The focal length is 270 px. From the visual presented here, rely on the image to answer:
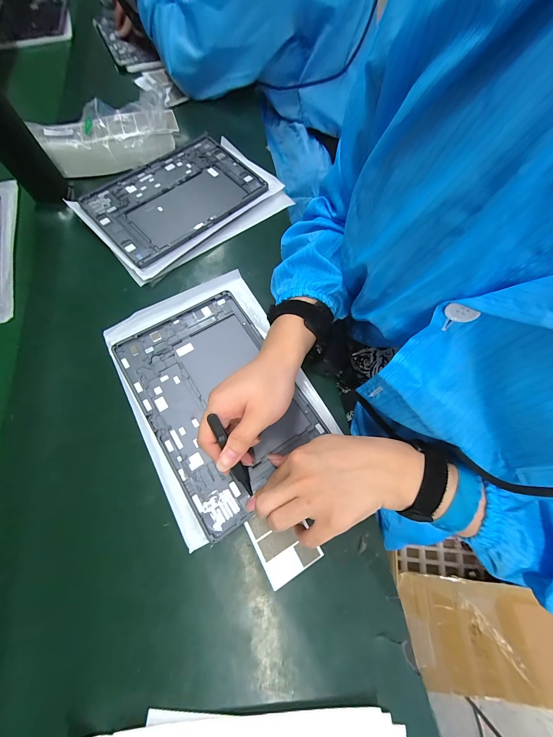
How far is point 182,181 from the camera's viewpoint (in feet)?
1.490

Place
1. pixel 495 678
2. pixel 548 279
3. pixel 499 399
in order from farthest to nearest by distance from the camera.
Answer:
pixel 495 678, pixel 499 399, pixel 548 279

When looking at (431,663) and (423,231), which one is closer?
(423,231)

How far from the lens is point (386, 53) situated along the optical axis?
0.542 feet

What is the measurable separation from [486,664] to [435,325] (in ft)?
2.813

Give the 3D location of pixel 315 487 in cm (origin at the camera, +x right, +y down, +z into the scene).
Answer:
(3.4, 10.3, 23.2)

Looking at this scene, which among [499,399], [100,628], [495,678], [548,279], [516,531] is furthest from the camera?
[495,678]

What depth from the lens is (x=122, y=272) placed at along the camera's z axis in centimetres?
39.8

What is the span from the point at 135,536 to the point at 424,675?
0.725m

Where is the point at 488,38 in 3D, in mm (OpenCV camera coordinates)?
(100, -156, 127)

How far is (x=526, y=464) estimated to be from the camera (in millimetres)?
184

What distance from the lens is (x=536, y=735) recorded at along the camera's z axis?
2.475ft

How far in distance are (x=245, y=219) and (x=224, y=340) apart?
0.715 feet

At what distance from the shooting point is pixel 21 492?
27.6 cm

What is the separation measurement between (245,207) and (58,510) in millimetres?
468

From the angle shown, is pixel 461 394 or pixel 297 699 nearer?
pixel 461 394

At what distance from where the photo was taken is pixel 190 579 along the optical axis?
0.260 m

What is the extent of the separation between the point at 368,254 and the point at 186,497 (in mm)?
293

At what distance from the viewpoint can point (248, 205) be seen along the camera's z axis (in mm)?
435

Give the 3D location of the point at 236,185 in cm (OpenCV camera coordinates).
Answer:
(-6.8, -31.4, 46.0)

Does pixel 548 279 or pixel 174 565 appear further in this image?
pixel 174 565

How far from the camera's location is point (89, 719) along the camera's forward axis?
221 mm

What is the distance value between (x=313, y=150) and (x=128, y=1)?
48.8cm
